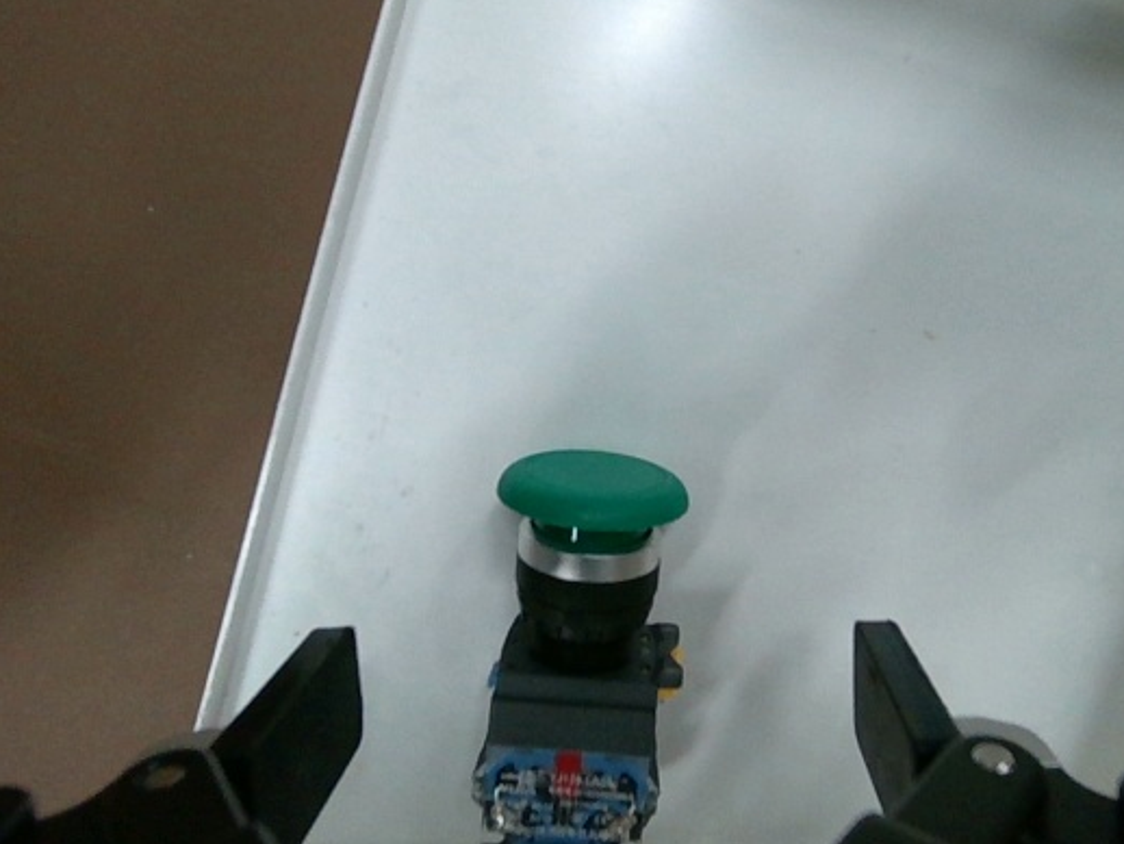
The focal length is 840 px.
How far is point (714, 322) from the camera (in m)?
0.195
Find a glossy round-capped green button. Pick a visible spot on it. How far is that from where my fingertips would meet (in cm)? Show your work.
Where the fingertips would meet: at (607, 641), depth ≈ 16.4 cm
Glossy round-capped green button: at (573, 489), depth ≈ 16.5 cm
Forward = object depth - fingertip depth = 16.5 - 16.4 = 0.1 cm
Right of the fingertips ≈ -0.7 cm
Down from the fingertips ≈ -3.0 cm
Distance = √(forward² + right² + down²) = √(0.1² + (-0.7)² + (-3.0)²) = 3.1 cm
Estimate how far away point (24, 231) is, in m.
0.265
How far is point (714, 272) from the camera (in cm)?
19.5
